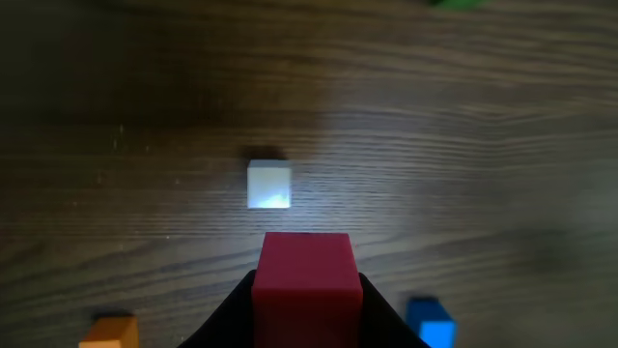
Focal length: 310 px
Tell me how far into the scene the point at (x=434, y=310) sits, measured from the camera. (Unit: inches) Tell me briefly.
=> Looks like 9.5 in.
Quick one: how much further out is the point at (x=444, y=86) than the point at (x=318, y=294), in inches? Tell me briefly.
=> Around 5.6 in, I think.
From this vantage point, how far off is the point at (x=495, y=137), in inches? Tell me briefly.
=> That's 9.0 in.
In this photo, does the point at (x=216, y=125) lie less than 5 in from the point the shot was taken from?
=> No.
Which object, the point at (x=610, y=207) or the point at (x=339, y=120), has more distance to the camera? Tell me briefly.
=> I'd go with the point at (x=610, y=207).
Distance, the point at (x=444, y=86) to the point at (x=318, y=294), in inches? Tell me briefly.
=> roughly 7.6 in
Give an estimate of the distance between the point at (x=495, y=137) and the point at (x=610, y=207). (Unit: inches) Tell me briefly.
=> Around 4.7 in, point to point.
